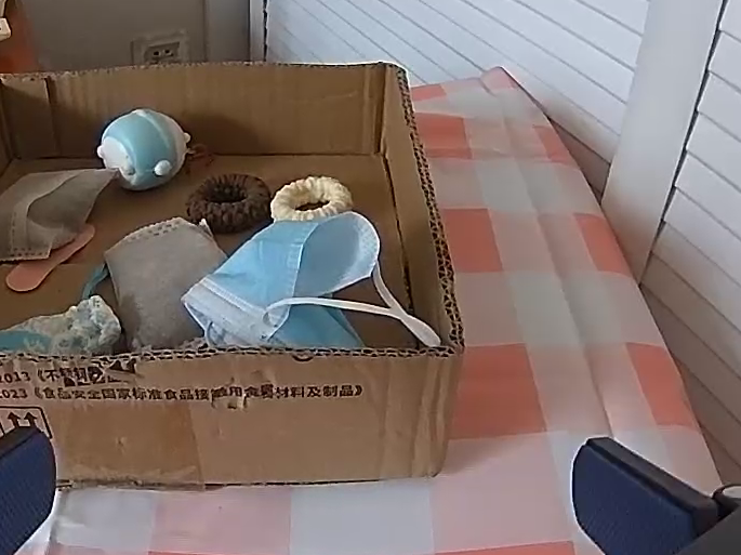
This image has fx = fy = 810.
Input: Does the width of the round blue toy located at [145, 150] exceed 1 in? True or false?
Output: true
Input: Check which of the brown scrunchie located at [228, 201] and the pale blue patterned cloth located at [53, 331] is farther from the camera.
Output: the brown scrunchie
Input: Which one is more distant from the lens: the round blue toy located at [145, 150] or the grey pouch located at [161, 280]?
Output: the round blue toy
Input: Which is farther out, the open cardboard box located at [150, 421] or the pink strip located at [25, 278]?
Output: the pink strip
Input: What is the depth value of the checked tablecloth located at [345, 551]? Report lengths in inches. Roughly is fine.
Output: approximately 12 in
